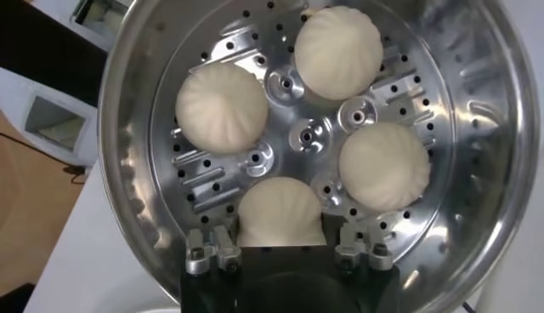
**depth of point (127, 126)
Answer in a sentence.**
The scene depth at point (127, 126) is 20.8 centimetres.

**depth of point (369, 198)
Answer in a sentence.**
The scene depth at point (369, 198) is 22.3 centimetres.

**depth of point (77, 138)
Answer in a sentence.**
The scene depth at point (77, 138) is 89.0 centimetres.

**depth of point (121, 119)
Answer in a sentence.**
The scene depth at point (121, 119) is 19.2 centimetres.

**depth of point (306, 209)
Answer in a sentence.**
The scene depth at point (306, 209) is 23.2 centimetres.

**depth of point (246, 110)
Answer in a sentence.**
The scene depth at point (246, 110) is 21.5 centimetres.

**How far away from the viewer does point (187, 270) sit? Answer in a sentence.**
Point (187, 270) sits 14.2 centimetres from the camera.

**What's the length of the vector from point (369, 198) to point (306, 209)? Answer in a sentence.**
As the crow flies, point (369, 198) to point (306, 209) is 5.1 centimetres.

